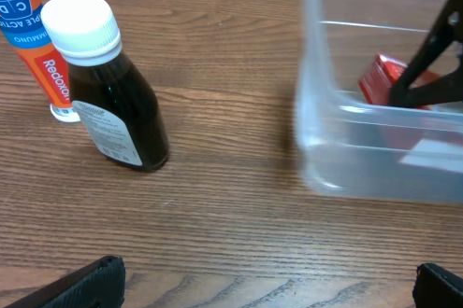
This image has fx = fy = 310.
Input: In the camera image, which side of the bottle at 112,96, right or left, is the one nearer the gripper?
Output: Right.
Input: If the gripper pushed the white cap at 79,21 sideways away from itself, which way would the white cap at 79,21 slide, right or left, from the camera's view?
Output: Left.
